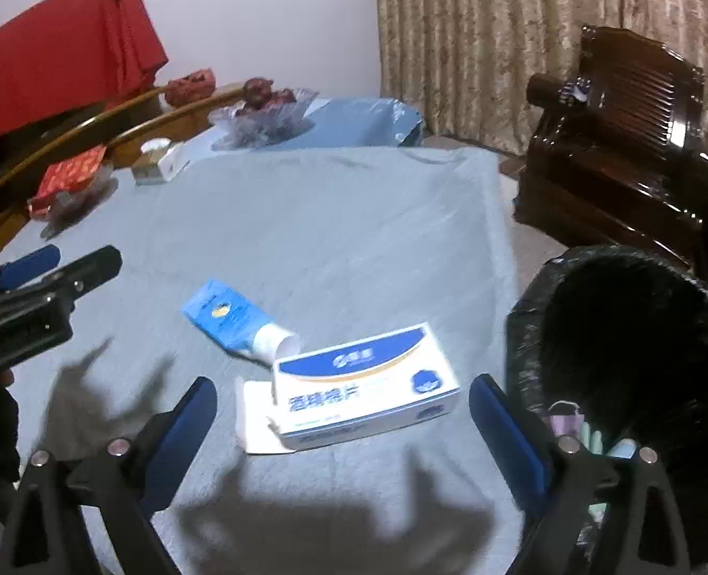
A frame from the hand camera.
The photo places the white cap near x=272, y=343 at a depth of 21.8 centimetres.
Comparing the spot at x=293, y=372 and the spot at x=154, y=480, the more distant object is the spot at x=293, y=372.
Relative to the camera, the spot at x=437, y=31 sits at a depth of 166.6 centimetres.
